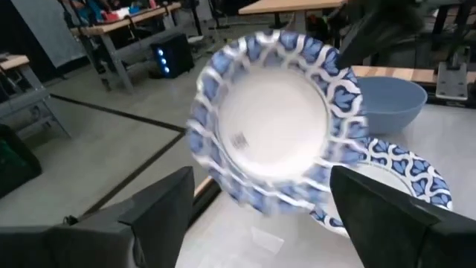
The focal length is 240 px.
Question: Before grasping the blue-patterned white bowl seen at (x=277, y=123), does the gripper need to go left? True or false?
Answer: false

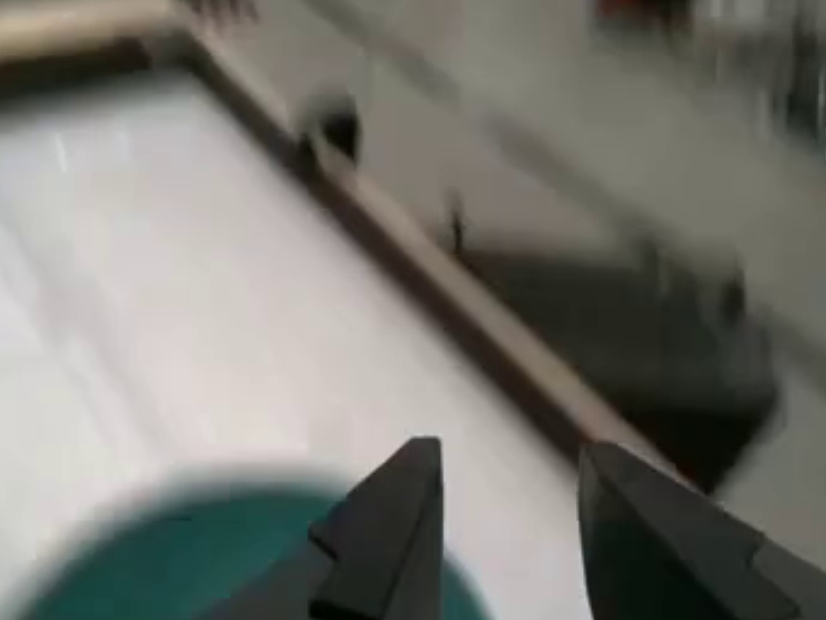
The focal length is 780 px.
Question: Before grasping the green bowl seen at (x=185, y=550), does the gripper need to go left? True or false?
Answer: true

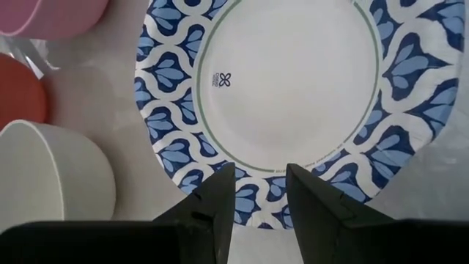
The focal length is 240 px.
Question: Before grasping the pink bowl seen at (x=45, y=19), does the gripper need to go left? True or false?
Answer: true

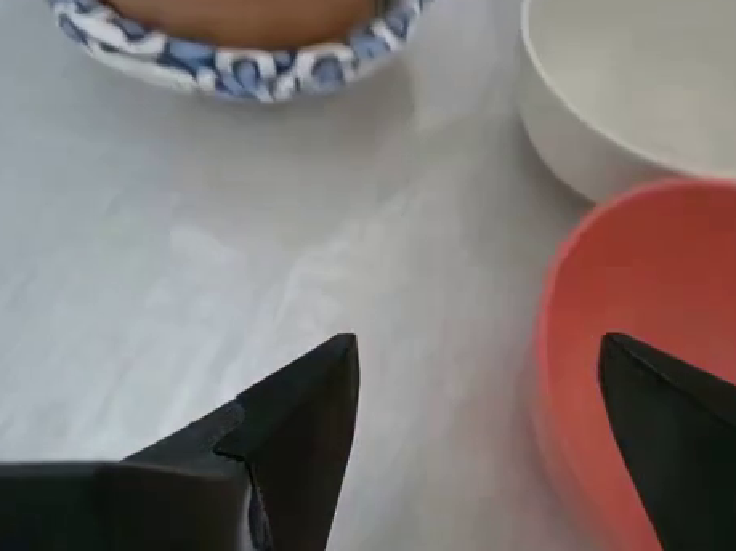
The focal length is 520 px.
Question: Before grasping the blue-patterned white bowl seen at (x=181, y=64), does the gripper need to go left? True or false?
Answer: true

